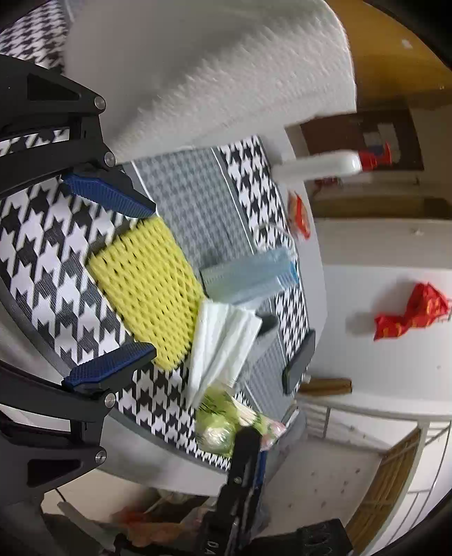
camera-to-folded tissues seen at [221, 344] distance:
19.4 centimeters.
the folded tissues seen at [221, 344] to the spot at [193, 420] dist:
10.3 centimeters.
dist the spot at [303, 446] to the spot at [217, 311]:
231.1 centimeters.
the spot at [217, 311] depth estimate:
18.9 centimeters.
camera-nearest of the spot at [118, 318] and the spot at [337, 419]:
The spot at [118, 318].
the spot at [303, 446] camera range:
151.2 centimeters.
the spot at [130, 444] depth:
14.6 centimeters.
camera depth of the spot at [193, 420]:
20.4 centimeters.
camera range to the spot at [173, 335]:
17.1 centimeters.
